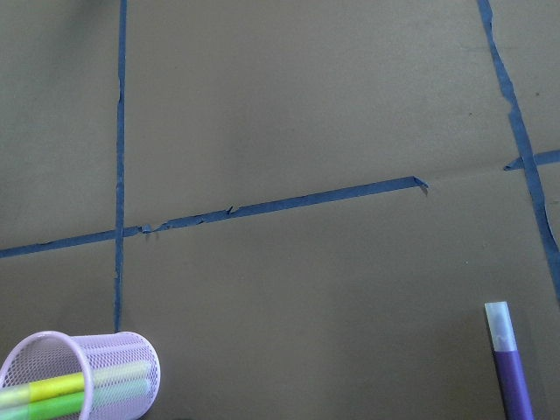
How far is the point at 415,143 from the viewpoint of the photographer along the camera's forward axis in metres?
0.363

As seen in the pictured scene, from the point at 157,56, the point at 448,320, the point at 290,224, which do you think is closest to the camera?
the point at 448,320

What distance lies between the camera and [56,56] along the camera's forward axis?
0.532 metres

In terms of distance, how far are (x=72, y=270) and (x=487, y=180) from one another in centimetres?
42.4

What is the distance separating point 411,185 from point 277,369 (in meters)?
0.199

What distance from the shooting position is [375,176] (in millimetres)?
367

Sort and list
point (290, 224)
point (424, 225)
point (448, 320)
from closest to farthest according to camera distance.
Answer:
point (448, 320), point (424, 225), point (290, 224)

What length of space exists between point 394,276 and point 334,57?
0.224 meters

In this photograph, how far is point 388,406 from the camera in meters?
0.319

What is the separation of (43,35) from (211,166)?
13.55 inches

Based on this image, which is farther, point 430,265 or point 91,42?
point 91,42

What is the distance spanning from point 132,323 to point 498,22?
0.450m

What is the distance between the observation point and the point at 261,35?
442mm

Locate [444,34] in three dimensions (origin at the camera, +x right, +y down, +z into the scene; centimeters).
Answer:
(15.4, -16.4, 38.0)

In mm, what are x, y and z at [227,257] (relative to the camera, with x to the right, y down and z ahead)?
(-51, 47, 390)

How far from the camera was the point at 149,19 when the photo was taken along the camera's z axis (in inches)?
19.62

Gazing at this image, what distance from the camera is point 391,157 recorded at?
367 millimetres

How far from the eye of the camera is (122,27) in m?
0.508

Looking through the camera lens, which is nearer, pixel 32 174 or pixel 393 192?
pixel 393 192

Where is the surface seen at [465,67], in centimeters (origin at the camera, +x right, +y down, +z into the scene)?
(16.7, -12.8, 36.6)

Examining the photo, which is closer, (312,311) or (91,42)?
(312,311)

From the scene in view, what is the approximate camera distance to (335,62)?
16.02 inches

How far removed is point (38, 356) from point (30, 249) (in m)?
0.175
